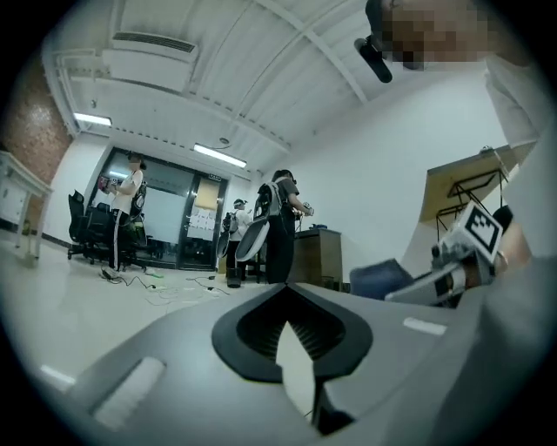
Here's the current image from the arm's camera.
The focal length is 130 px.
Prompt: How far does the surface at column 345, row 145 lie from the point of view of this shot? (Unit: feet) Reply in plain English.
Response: Maybe 5.6 feet.

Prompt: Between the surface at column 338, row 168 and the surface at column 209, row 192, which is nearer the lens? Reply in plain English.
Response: That's the surface at column 338, row 168.

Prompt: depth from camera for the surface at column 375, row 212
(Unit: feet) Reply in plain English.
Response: The camera is 4.2 feet from the surface at column 375, row 212.

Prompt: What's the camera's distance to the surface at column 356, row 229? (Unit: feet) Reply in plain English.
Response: 4.7 feet from the camera.

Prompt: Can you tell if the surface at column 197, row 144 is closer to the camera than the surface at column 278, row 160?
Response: yes

